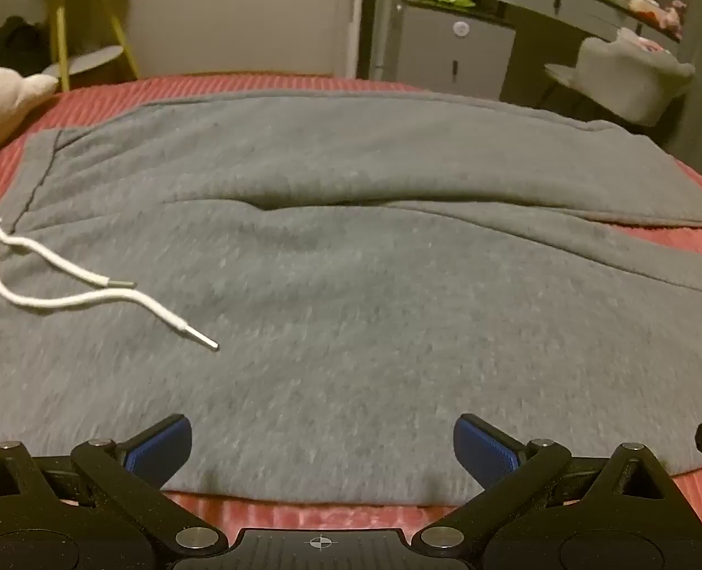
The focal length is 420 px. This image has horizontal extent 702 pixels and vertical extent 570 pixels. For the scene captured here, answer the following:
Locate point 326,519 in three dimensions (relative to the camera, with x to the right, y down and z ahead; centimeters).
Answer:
(-1.2, 12.7, 19.9)

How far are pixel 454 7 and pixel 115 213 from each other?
1.535 m

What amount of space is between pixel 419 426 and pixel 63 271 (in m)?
0.260

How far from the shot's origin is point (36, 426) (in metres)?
0.173

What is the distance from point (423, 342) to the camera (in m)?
0.260

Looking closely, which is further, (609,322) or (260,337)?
(609,322)

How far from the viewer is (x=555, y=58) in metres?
1.373

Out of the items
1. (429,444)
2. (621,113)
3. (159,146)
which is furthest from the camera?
(621,113)

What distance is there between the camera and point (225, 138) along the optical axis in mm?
394

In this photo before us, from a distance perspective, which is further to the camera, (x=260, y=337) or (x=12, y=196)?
(x=12, y=196)

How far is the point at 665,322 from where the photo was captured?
330 mm

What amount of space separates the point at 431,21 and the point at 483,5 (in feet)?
1.005

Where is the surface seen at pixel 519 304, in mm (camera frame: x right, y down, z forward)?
(127, 13, 294)

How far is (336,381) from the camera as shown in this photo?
0.233 m

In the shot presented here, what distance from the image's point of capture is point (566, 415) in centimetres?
25.4

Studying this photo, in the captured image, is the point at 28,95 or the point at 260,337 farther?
the point at 28,95

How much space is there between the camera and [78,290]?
0.234 meters

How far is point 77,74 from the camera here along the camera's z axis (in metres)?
1.440

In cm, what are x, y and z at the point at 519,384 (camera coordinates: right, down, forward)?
(11.8, 6.7, 26.3)

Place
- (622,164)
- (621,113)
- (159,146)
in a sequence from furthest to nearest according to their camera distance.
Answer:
(621,113) → (622,164) → (159,146)

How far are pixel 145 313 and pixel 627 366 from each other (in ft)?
1.217

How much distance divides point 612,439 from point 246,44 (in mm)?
2087

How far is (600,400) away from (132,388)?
32.2 cm
